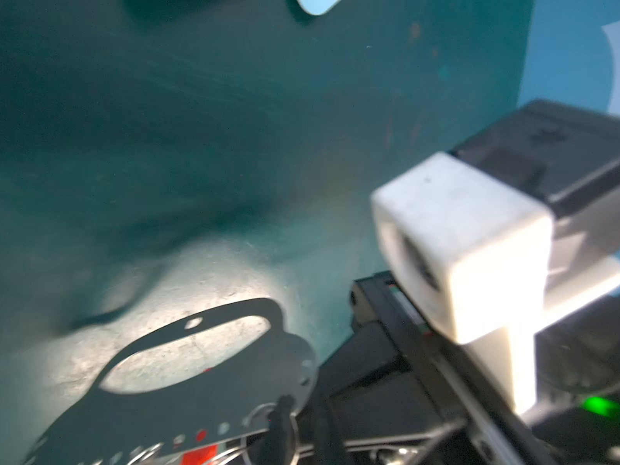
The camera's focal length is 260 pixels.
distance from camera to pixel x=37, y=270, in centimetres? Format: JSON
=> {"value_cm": 14.8}
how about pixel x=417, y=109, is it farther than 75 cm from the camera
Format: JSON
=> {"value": false}
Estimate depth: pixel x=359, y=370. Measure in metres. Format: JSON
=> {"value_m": 0.104}
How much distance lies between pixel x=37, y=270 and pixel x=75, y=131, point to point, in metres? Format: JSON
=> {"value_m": 0.079}
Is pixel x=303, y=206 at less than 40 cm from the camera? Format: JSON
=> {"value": true}
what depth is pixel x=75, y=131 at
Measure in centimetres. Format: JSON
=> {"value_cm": 15.1}
